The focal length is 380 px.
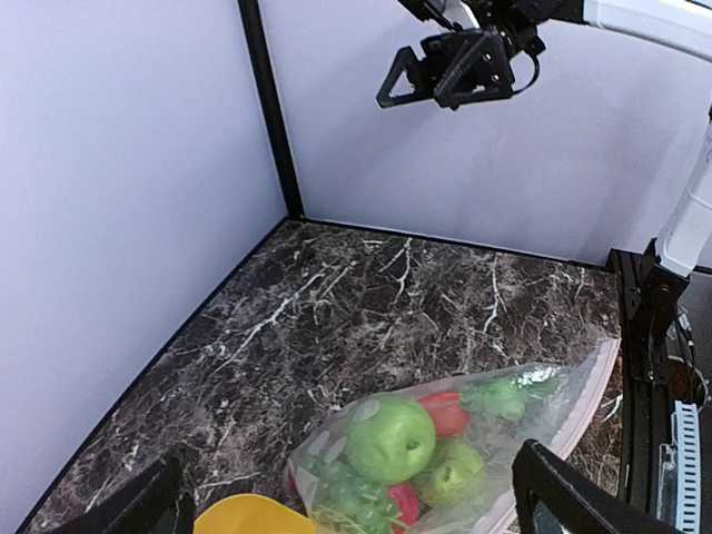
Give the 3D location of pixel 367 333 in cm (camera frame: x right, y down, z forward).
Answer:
(3.2, 9.8, 57.7)

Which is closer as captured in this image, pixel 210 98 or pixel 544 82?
pixel 544 82

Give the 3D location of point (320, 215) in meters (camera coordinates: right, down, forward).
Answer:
(-0.062, -0.129, 0.918)

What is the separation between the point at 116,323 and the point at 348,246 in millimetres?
456

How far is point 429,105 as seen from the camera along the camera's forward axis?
2.117ft

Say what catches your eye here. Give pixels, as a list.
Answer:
- zipper [592, 384]
- green round fruit [389, 437]

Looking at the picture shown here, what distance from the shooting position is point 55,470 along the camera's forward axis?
423 mm

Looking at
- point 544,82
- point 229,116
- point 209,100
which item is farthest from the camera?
point 229,116

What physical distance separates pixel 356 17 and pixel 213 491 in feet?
2.568

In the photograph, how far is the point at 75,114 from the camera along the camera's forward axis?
0.411m

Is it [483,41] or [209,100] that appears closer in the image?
[483,41]

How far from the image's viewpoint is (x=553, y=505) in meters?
0.069

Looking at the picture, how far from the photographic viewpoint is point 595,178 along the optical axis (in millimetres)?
578

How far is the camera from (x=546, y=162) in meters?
0.609

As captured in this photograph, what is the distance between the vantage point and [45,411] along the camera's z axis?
41.7cm

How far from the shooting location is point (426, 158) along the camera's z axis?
2.344ft

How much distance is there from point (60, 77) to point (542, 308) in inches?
31.34

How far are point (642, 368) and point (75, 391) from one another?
2.777ft
